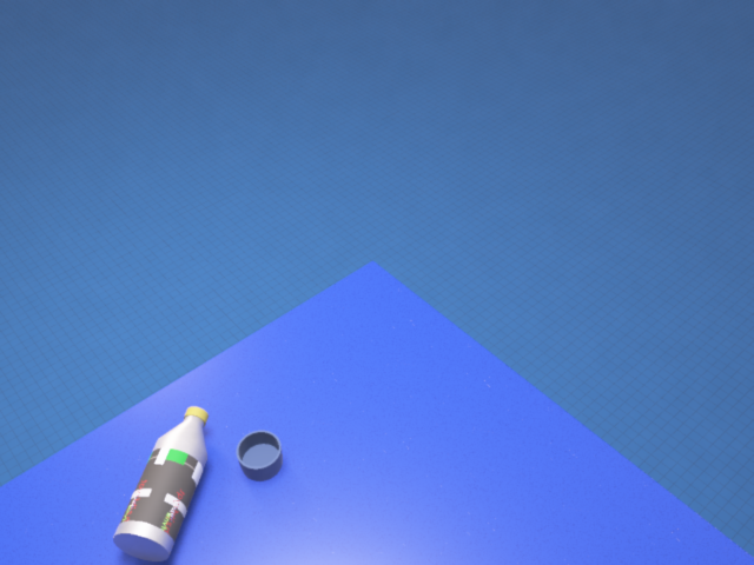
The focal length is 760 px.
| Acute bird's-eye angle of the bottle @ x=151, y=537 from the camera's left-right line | 79 deg |
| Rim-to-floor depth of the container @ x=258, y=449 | 1.0 inches |
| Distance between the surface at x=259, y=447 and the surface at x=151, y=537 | 7.4 inches |
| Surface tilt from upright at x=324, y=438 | 90 deg |
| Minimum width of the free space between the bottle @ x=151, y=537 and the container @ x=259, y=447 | 1.4 inches |
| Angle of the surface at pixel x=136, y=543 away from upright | 0 deg |
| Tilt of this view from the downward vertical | 45 deg |
